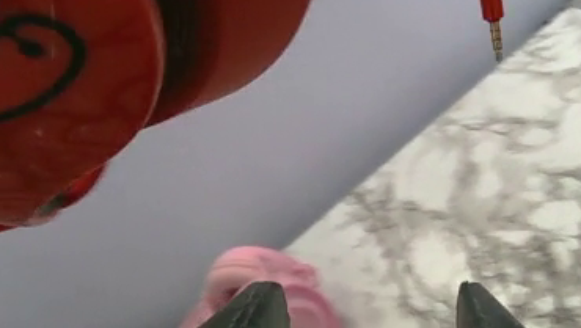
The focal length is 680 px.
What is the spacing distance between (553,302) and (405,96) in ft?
1.303

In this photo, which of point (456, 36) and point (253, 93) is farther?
point (456, 36)

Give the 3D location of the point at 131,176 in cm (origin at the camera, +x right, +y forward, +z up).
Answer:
(-17.2, 78.4, -1.5)

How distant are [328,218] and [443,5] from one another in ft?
0.974

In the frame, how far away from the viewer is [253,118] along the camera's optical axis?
31.68 inches

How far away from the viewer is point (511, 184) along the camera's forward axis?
25.57 inches

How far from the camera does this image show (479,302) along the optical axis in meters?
0.120

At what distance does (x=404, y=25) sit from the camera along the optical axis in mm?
824

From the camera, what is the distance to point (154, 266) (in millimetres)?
827

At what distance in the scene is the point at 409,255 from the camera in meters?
0.667

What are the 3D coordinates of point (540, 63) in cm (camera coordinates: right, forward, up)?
(29.3, 77.2, 11.8)

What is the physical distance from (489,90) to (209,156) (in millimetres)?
337

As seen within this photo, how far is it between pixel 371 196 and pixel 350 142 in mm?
96

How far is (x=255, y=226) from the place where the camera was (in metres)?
0.850

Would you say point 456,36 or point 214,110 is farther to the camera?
point 456,36

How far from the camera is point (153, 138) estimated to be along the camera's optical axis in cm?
77.7

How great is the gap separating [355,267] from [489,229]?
15.3cm

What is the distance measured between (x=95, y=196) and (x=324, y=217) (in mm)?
254

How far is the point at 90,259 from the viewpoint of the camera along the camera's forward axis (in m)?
0.802

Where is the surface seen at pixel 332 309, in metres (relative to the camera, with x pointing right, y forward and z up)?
(0.039, 0.617, -0.133)
